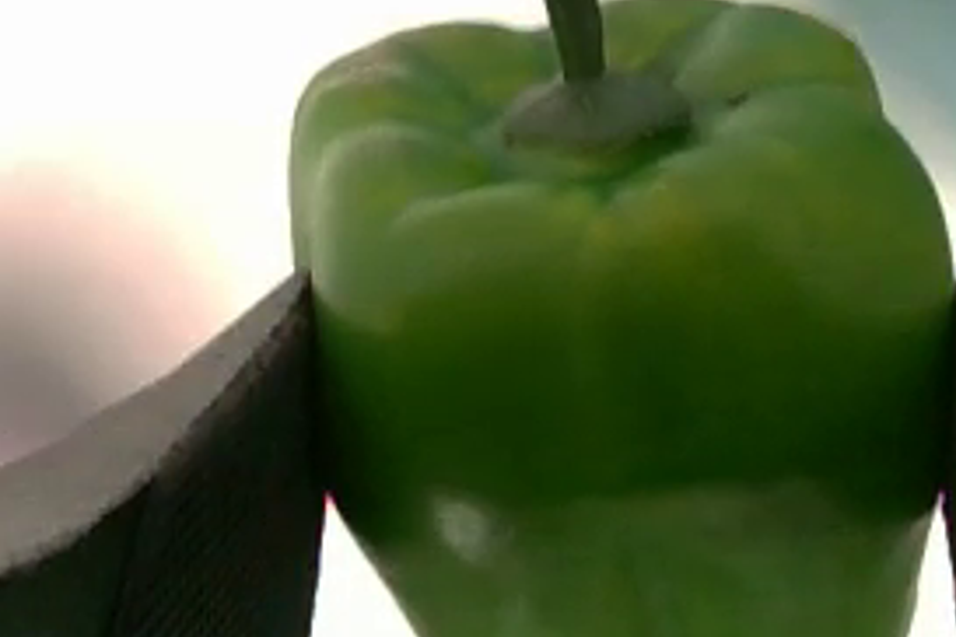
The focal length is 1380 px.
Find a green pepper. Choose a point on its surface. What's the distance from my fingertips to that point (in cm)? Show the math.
Where the fingertips would meet: at (635, 346), depth ~ 14.9 cm
Green pepper: at (625, 250), depth ~ 11.6 cm
Ahead = object depth - fingertip depth = 11.6 - 14.9 = -3.3 cm
Right of the fingertips ~ -0.1 cm
Down from the fingertips ~ -1.2 cm
Straight-line distance = sqrt(ahead**2 + right**2 + down**2) = sqrt((-3.3)**2 + (-0.1)**2 + (-1.2)**2) = 3.5 cm
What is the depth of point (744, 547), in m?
0.121
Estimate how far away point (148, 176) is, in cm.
39.7
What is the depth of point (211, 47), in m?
0.382
